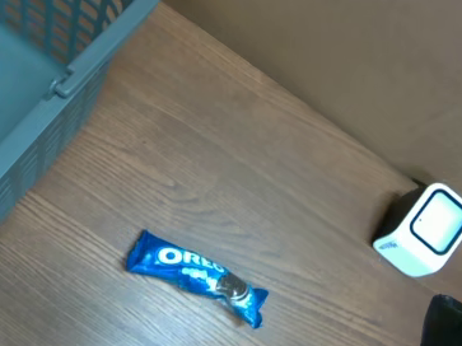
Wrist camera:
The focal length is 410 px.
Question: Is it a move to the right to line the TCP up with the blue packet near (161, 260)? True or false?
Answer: false

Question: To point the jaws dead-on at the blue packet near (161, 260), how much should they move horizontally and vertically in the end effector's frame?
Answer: left by 0.050 m, down by 0.253 m

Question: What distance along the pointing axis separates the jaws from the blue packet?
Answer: roughly 0.344 m

